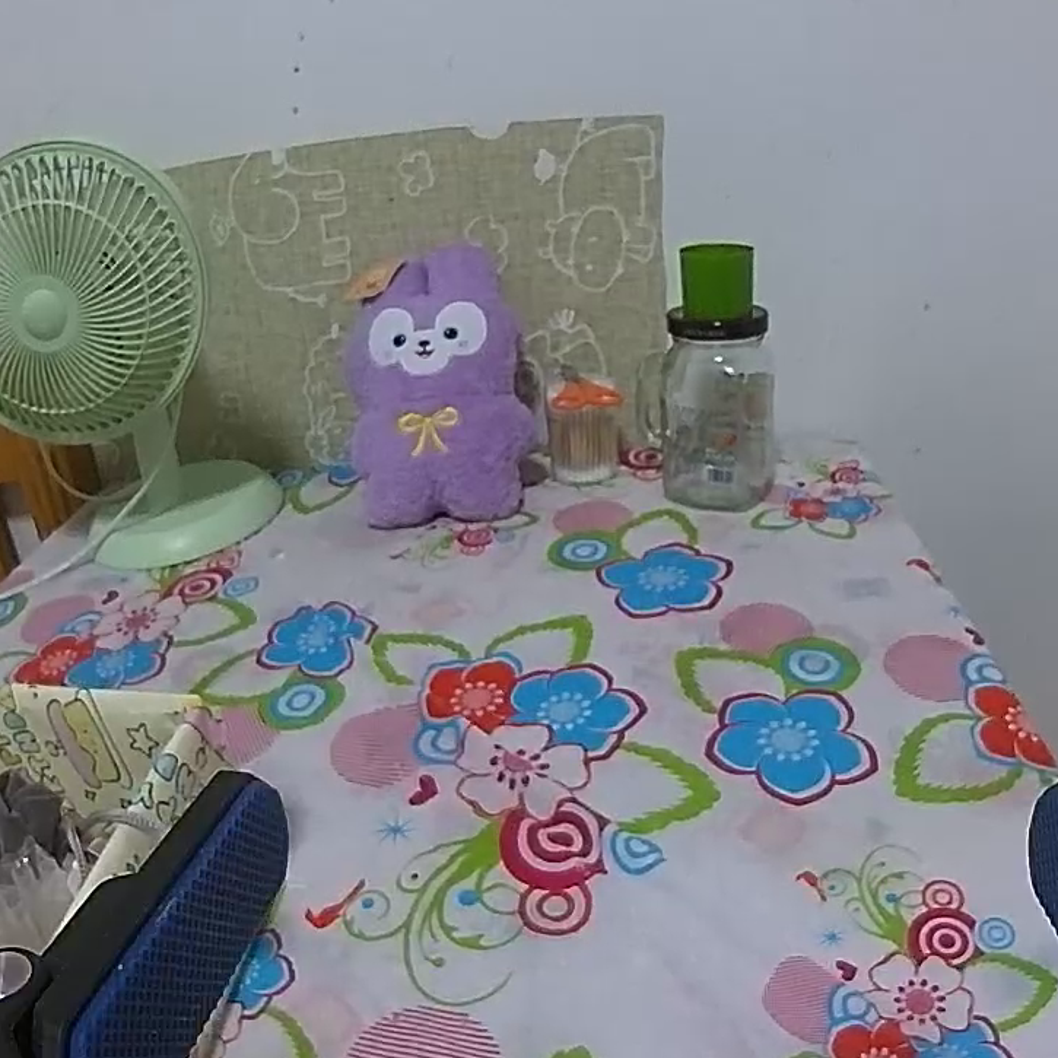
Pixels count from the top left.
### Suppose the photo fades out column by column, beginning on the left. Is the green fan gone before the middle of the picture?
Yes.

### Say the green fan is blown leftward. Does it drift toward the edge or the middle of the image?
The edge.

